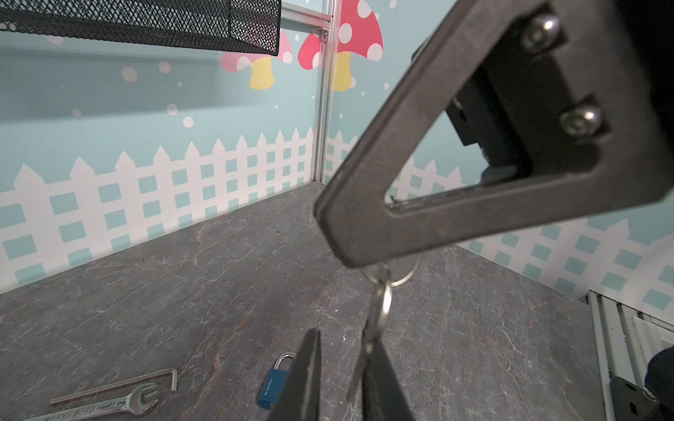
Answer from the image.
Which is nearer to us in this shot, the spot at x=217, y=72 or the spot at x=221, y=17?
spot at x=221, y=17
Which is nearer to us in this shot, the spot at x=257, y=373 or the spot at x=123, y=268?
spot at x=257, y=373
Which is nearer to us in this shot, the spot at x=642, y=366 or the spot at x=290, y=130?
spot at x=642, y=366
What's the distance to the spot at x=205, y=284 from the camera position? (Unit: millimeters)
464
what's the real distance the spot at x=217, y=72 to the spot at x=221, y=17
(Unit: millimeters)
184
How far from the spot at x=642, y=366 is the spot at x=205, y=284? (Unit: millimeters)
676
